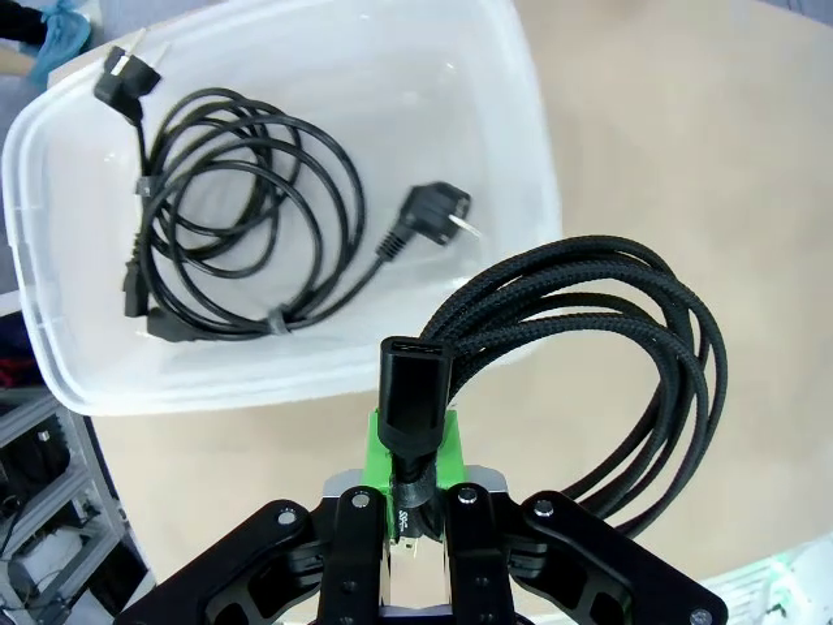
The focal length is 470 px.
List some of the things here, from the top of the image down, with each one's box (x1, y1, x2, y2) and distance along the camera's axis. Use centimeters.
white plastic bin: [3, 0, 561, 415], 30.1 cm
black power cord: [94, 47, 470, 341], 30.1 cm

